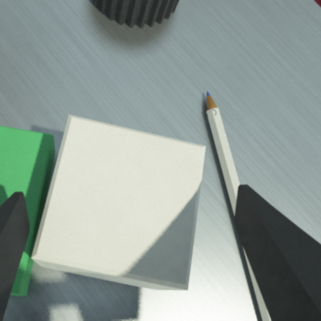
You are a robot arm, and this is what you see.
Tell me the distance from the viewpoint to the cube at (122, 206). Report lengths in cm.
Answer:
12.8 cm
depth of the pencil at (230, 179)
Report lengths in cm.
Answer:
19.1 cm
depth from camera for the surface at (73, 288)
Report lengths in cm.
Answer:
16.4 cm
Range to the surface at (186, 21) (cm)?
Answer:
22.5 cm
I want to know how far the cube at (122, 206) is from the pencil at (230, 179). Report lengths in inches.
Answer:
3.1 in
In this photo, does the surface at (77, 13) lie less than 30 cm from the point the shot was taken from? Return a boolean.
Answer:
True
